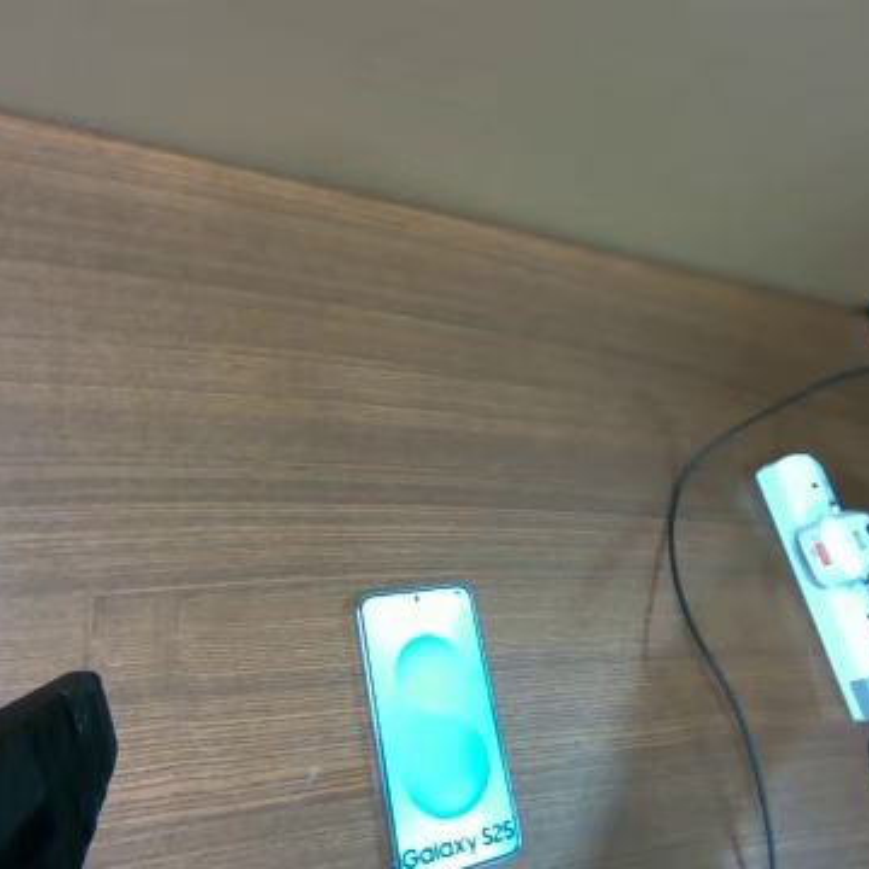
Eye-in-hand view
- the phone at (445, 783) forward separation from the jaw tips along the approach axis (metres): 0.22
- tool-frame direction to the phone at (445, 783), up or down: down
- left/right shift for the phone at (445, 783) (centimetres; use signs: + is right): -3
